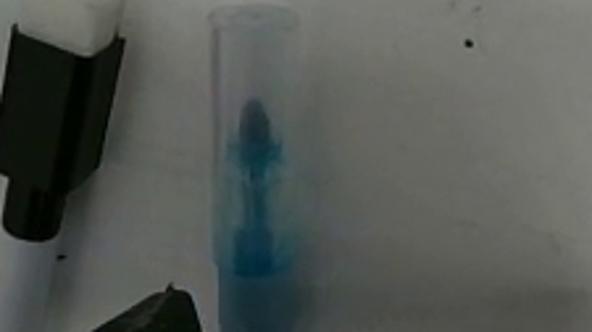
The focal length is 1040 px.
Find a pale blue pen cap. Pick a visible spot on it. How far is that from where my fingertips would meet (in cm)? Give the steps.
Where the fingertips would meet: at (393, 324), depth ≈ 14.9 cm
Pale blue pen cap: at (253, 38), depth ≈ 14.4 cm
Ahead = object depth − fingertip depth = 14.4 − 14.9 = -0.5 cm
Right of the fingertips ≈ -1.9 cm
Down from the fingertips ≈ -4.0 cm
Total distance = √(ahead² + right² + down²) = √((-0.5)² + (-1.9)² + (-4.0)²) = 4.5 cm
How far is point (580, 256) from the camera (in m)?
0.156
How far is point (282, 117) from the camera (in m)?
0.150
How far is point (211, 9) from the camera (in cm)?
14.8
